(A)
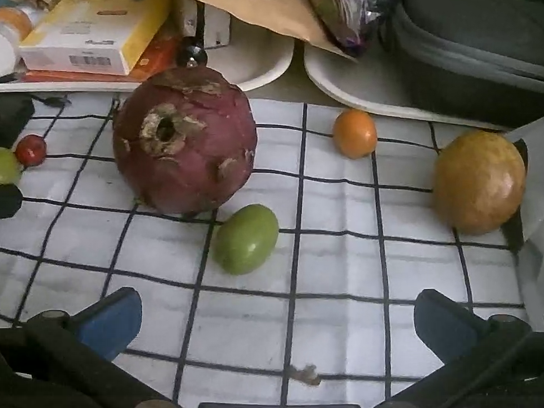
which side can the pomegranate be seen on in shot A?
left
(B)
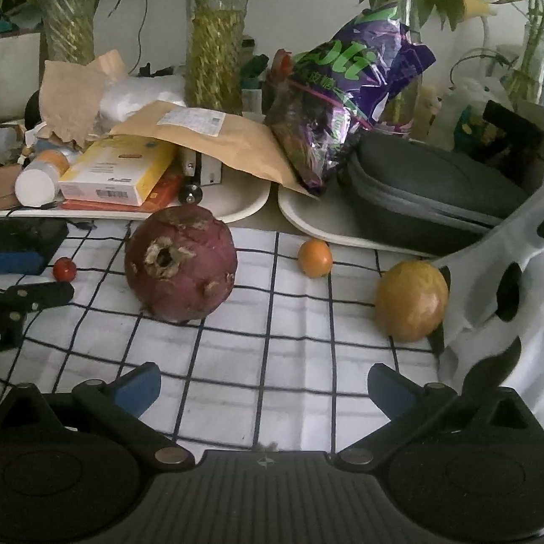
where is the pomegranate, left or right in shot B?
left
